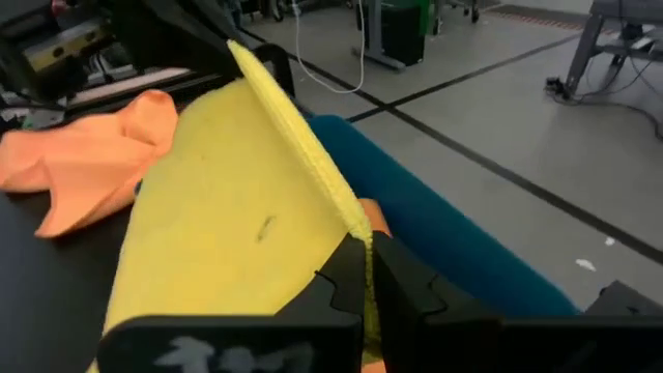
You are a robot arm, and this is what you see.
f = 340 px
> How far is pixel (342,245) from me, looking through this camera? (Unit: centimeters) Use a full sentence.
Pixel (342,245) sits 9.3 centimeters from the camera.
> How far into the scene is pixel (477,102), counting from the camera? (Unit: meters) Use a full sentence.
Measured from the camera, pixel (477,102) is 2.096 meters away.
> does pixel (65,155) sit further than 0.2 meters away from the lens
Yes.
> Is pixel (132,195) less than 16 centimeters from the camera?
No.
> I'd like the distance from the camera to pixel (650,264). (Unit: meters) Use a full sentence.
Pixel (650,264) appears at a camera distance of 1.200 meters.
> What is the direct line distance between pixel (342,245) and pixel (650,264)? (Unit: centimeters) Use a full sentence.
The distance of pixel (342,245) from pixel (650,264) is about 161.7 centimeters.
